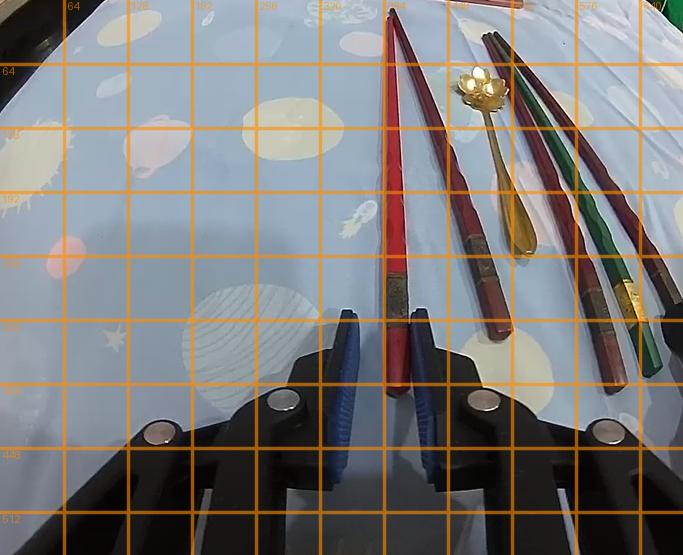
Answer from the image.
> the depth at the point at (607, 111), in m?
0.20
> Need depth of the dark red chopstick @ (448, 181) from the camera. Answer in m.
0.16
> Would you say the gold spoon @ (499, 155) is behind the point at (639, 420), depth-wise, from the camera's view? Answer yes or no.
Yes
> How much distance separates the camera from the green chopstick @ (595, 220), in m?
0.15
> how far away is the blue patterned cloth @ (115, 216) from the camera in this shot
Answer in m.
0.15
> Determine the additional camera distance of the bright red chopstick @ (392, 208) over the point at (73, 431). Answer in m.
0.05
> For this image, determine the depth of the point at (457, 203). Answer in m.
0.15
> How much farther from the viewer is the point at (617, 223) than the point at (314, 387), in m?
0.06
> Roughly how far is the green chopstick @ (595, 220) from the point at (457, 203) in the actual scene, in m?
0.06
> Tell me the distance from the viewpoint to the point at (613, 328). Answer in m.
0.12
